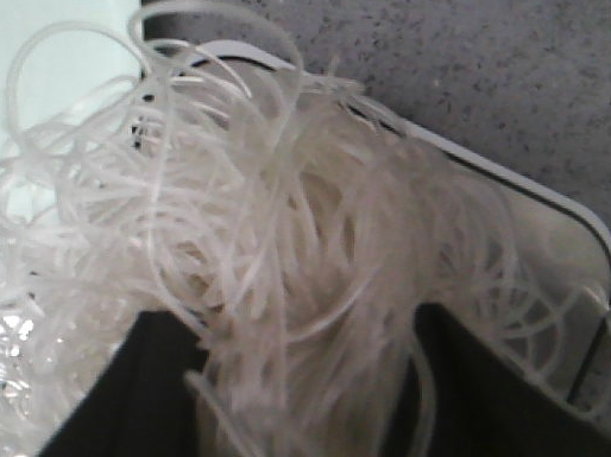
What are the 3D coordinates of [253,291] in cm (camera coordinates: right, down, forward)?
(-1.0, 1.2, 10.9)

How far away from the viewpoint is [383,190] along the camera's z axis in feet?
0.399

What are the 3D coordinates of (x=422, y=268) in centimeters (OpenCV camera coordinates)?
(2.4, 0.8, 12.3)

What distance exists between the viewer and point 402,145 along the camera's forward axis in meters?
0.181

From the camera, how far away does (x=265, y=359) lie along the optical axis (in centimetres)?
10.0

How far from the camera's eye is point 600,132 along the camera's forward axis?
210mm

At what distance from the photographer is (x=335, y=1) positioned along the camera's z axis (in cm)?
20.2

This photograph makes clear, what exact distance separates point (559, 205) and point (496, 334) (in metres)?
0.049

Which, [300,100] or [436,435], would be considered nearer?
[436,435]

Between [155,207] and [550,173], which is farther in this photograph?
[550,173]

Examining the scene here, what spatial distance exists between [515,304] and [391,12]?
10.7cm

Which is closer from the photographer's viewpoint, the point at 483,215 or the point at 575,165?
the point at 483,215

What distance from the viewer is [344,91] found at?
194mm

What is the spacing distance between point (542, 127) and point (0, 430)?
18.8 centimetres

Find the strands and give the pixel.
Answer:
(258, 247)

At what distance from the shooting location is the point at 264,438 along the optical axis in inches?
3.71

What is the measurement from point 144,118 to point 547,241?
13.4cm

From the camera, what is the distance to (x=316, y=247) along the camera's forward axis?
113 mm
